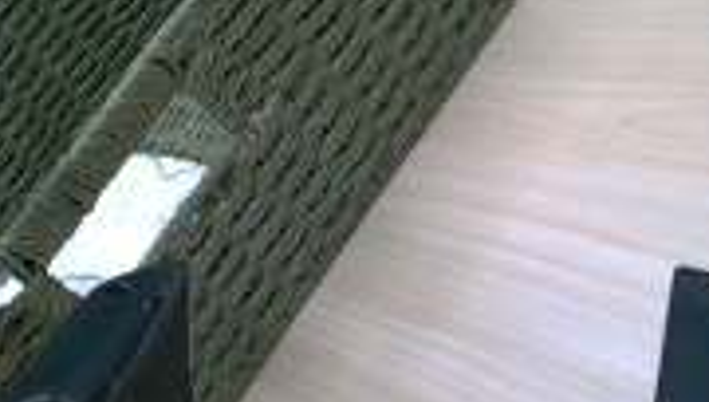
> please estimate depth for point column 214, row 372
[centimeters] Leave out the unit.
33.4
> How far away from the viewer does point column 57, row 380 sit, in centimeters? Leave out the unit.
7.2
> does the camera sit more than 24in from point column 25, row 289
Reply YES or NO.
NO
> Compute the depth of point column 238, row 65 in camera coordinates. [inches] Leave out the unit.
12.6
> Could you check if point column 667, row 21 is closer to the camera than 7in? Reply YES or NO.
NO
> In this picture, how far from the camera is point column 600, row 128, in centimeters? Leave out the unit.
33.1
